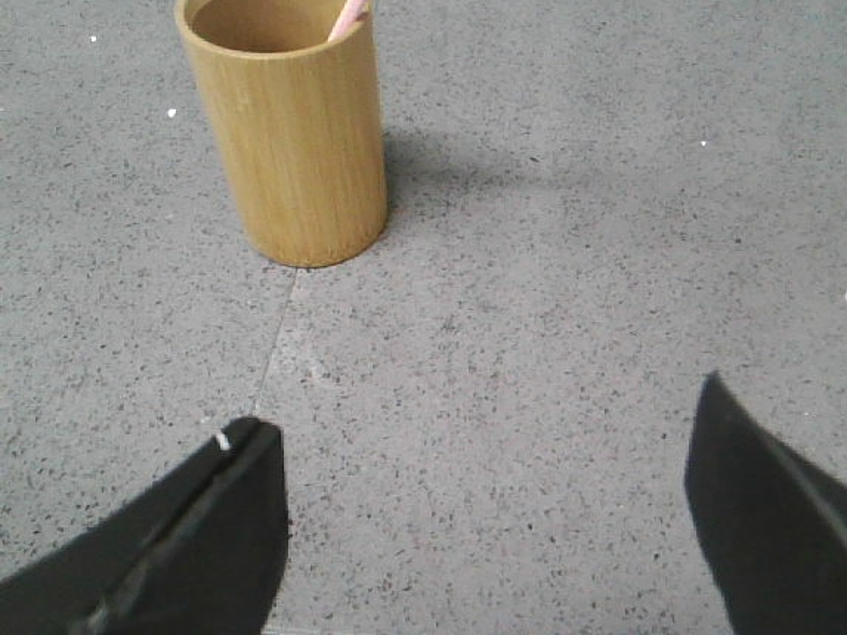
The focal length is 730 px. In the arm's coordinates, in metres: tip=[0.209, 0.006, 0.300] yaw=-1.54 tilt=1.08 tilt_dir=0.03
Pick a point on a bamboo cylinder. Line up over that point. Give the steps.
Bamboo cylinder: at (290, 99)
Where the gripper would land: below the image
Offset right in the image ≈ -0.078 m
Offset up in the image ≈ 0.200 m
Image right, in the arm's axes = (cos(yaw), sin(yaw)) = (cos(-1.54), sin(-1.54)) = (0.031, -1.000)
Image up, in the arm's axes = (-sin(yaw), cos(yaw)) = (1.000, 0.031)
Move = offset right * image right + offset up * image up = -0.078 * (0.031, -1.000) + 0.200 * (1.000, 0.031) = (0.198, 0.084) m
Target = tip + move = (0.209, 0.006) + (0.198, 0.084) = (0.407, 0.090) m
Length of the move = sqrt(0.198^2 + 0.084^2) = 0.215 m
Lined up before the move (within 0.02 m)? 0.215 >= 0.02, so no
